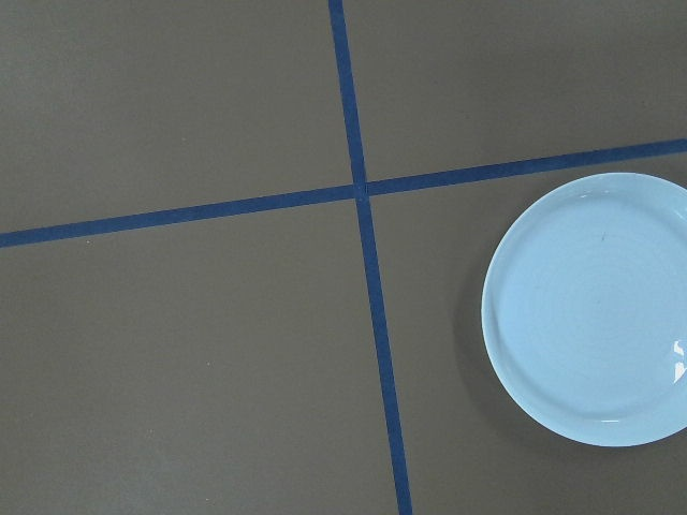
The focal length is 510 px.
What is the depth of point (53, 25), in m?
0.37
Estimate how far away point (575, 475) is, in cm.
37.0
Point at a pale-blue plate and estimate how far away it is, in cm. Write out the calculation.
Pixel: (585, 294)
Edges: (584, 178), (584, 442)
Apparent size = 442 - 178 = 264 px
Real size ≈ 19.0 cm
Depth = focal length · real size / apparent size = 510 · 19.0 / 264 = 36.7 cm
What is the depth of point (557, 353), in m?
0.37
